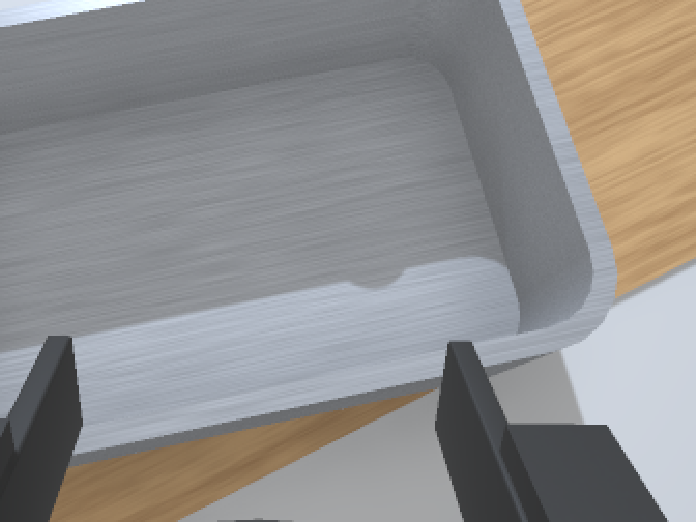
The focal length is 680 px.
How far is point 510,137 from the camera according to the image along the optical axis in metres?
0.27

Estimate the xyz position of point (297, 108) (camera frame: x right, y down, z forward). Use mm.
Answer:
(-25, -73, 321)

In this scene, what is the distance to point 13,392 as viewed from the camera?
27.8 centimetres

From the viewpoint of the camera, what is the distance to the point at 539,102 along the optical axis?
0.800ft

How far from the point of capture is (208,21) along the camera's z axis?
0.875 ft

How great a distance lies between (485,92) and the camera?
0.29m

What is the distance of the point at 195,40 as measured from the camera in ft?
0.91

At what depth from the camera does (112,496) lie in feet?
0.90

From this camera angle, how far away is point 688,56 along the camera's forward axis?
34.6 cm
